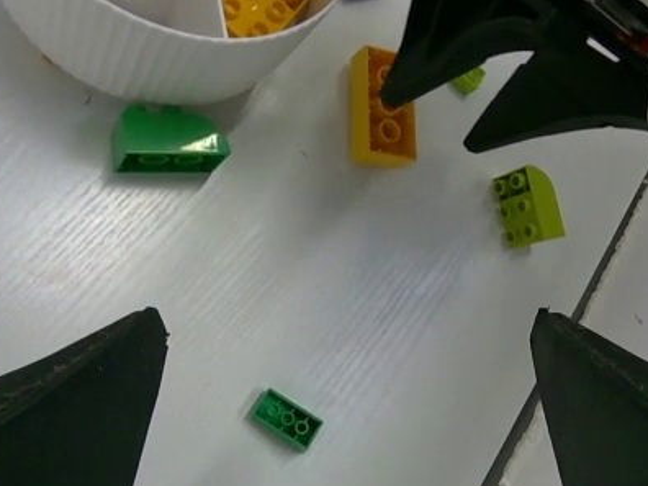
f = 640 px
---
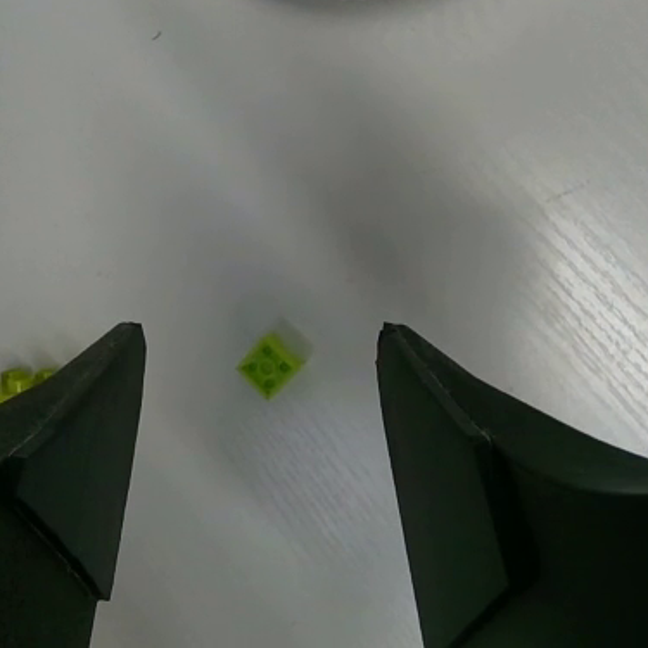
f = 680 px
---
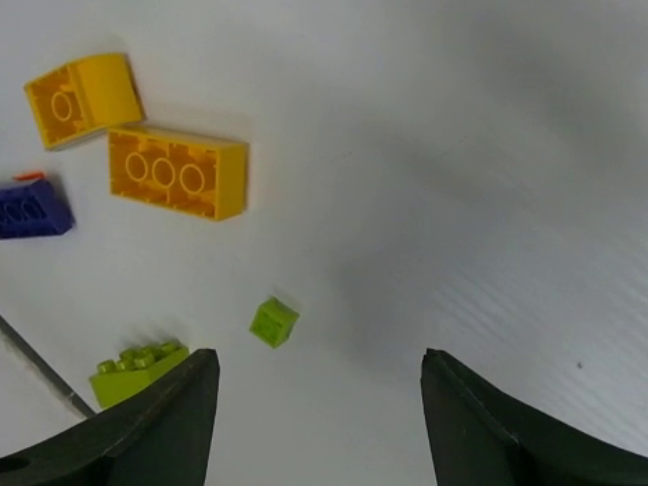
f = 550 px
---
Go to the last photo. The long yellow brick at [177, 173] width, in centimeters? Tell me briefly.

The true width of the long yellow brick at [177, 173] is 3.5 centimeters.

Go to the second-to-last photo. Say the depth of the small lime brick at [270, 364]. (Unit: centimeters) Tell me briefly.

From the lens, the small lime brick at [270, 364] is about 23.1 centimeters away.

